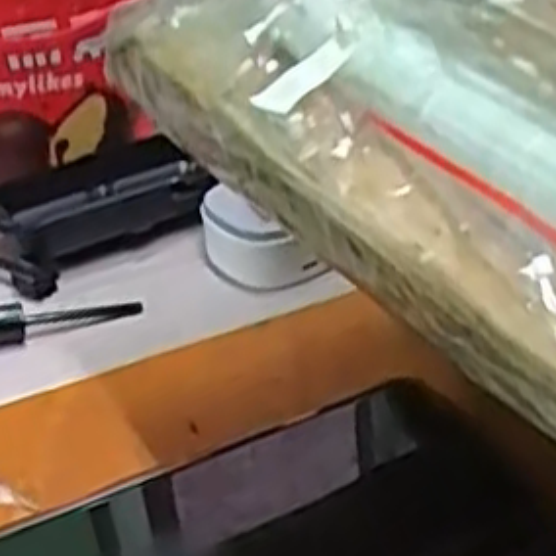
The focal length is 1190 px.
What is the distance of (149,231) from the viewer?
527 millimetres

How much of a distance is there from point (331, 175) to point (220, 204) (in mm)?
235

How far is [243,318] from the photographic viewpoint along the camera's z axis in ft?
1.539

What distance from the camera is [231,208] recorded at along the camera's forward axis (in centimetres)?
49.2

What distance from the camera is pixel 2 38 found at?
50.4 cm

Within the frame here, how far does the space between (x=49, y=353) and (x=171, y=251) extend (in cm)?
8.5

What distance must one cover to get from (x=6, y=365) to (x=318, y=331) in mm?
122

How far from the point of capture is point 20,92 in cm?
51.9

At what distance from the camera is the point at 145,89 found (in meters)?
0.336

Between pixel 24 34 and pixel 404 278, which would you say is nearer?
pixel 404 278

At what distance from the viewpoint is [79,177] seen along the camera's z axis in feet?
1.772

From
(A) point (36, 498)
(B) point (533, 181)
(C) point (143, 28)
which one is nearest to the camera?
(B) point (533, 181)

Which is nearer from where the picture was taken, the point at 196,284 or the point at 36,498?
the point at 36,498

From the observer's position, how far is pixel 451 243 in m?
0.230

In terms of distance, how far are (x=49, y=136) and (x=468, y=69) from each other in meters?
0.303

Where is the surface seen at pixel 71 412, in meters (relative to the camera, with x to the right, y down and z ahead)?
(-0.073, 0.048, 0.417)

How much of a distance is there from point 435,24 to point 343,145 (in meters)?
0.044

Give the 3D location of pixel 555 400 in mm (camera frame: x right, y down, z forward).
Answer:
(44, 20, 194)

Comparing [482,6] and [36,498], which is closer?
[482,6]

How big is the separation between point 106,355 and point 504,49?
223 millimetres

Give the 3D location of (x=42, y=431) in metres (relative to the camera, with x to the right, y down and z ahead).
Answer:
(-0.082, 0.053, 0.405)

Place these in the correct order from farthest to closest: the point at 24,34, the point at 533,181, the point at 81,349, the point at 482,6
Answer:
the point at 24,34 → the point at 81,349 → the point at 482,6 → the point at 533,181

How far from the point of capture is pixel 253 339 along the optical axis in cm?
44.9
